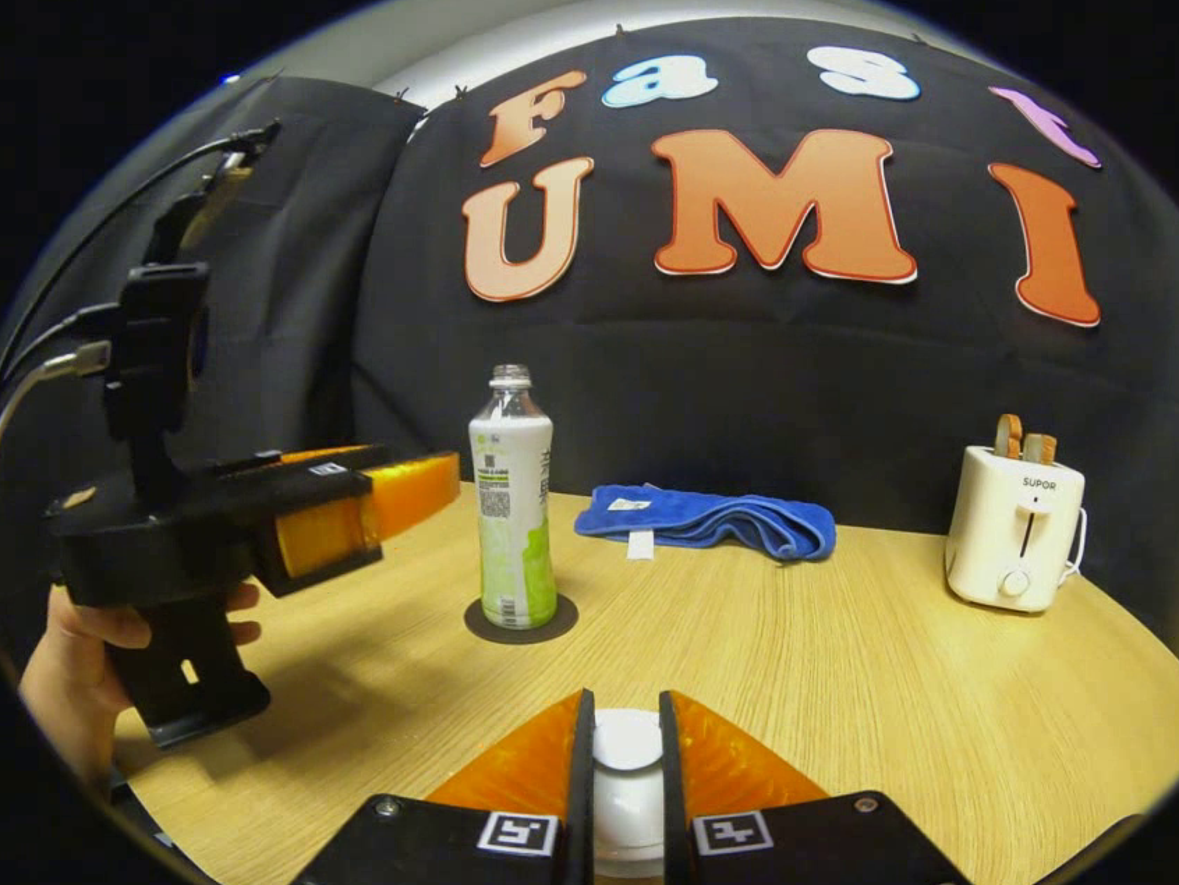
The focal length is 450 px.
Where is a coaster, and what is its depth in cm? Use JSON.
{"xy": [523, 636], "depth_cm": 32.9}
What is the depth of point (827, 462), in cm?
55.2
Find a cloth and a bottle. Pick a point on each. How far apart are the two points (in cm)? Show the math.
Cloth: at (708, 520), depth ≈ 53.1 cm
Bottle: at (514, 499), depth ≈ 30.9 cm
Offset across the image ≈ 18.2 cm
Depth offset = 53.1 − 30.9 = 22.2 cm
Distance = √(offset across the image² + depth offset²) = √(18.2² + 22.2²) = 28.7 cm
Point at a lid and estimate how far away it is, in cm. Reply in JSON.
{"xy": [629, 750], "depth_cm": 11.1}
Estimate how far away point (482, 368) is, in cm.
73.1
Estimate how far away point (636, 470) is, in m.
0.68
